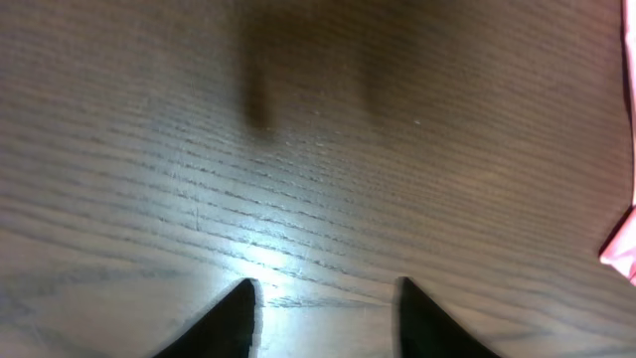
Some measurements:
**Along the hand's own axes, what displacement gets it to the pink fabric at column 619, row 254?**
17.5 centimeters to the right, then 4.9 centimeters down, then 7.9 centimeters forward

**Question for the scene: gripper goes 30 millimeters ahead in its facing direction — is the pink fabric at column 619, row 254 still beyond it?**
yes

